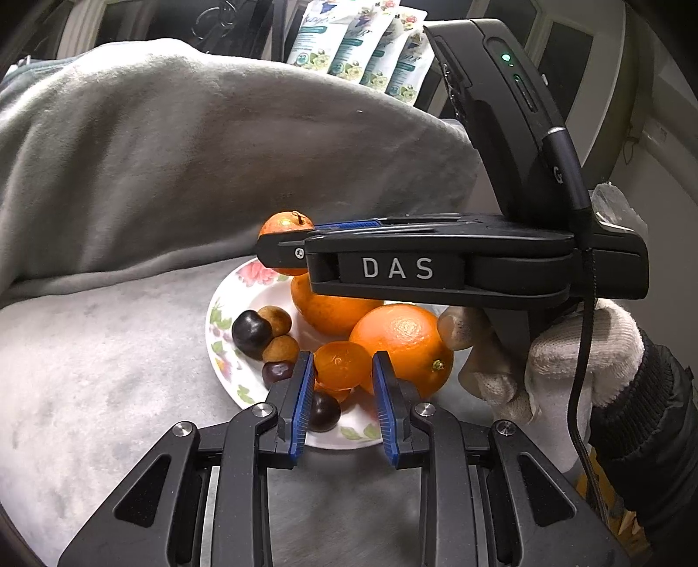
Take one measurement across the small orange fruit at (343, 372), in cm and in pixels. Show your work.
True span: about 2.3 cm
Endpoints: (340, 341), (346, 389)
Span in pixels = sqrt((346 - 340)^2 + (389 - 341)^2) = 48 px
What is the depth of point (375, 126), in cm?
24.6
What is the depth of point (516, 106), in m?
0.055
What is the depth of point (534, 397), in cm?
8.8
